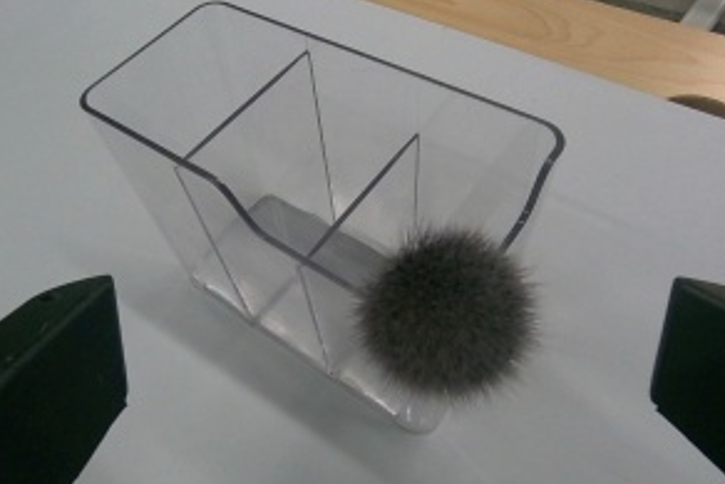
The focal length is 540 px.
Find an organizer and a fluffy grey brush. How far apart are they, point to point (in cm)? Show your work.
Organizer: pixel (296, 152), depth ≈ 19.9 cm
Fluffy grey brush: pixel (445, 316), depth ≈ 8.0 cm
Difference in the image plane ≈ 5.9 cm
Depth difference = 19.9 - 8.0 = 11.9 cm
Total distance = √(difference in the image plane² + depth difference²) = √(5.9² + 11.9²) = 13.3 cm
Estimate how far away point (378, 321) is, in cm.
8.3
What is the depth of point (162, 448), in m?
0.204
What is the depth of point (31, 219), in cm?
27.5
